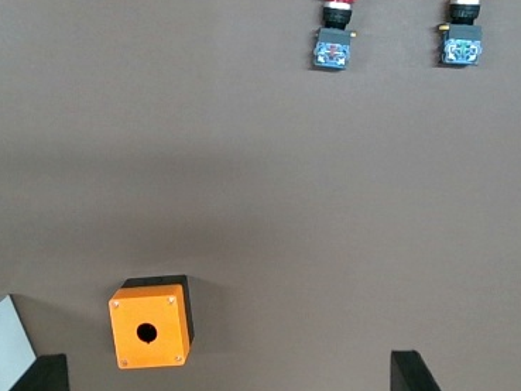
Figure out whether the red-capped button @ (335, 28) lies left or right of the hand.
Right.

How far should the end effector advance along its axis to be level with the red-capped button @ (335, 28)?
40.6 cm.

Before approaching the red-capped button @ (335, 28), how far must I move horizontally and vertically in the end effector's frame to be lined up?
8.4 cm to the right and 14.9 cm up.

